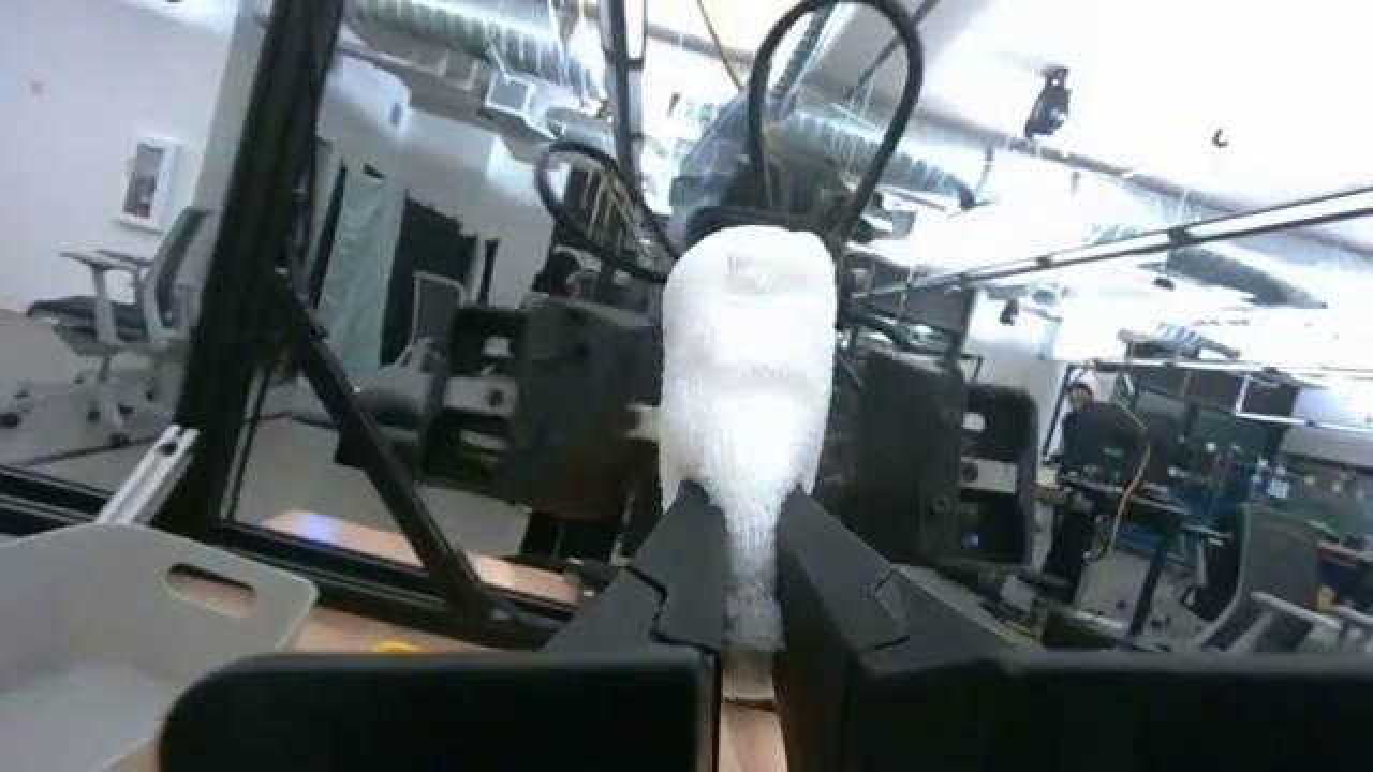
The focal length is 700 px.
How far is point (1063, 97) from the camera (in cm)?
355.2
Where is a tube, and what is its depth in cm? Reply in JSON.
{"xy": [743, 387], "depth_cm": 10.5}
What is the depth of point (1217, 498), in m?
3.998
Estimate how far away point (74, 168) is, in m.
3.589
